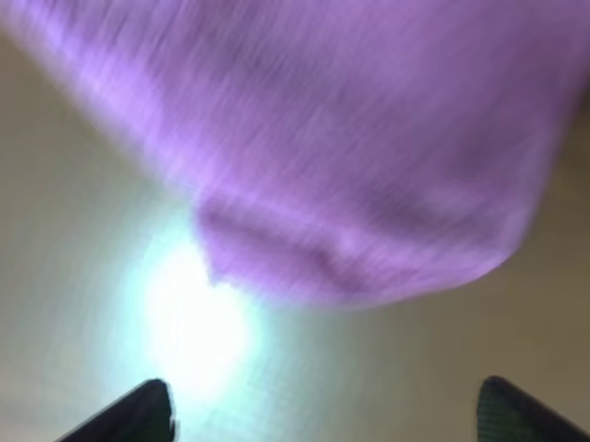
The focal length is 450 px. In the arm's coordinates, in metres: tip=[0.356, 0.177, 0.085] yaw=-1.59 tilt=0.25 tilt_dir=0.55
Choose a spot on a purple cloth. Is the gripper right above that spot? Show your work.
Purple cloth: pixel (351, 120)
Going straight down, the gripper lands at: (350, 281)
Gap right in the image ≈ 0.000 m
Gap up in the image ≈ 0.064 m
Image right, in the arm's axes = (cos(yaw), sin(yaw)) = (cos(-1.59), sin(-1.59)) = (-0.019, -1.000)
Image up, in the arm's axes = (-sin(yaw), cos(yaw)) = (1.000, -0.019)
Move = gap right × image right + gap up × image up = 0.000 × (-0.019, -1.000) + 0.064 × (1.000, -0.019) = (0.064, -0.001) m
Goal = tip + move = (0.356, 0.177) + (0.064, -0.001) = (0.420, 0.176) m
Length of the move = √(0.064² + (-0.001)²) = 0.064 m
Lined up (within 0.02 m)? 0.064 ≥ 0.02, so no
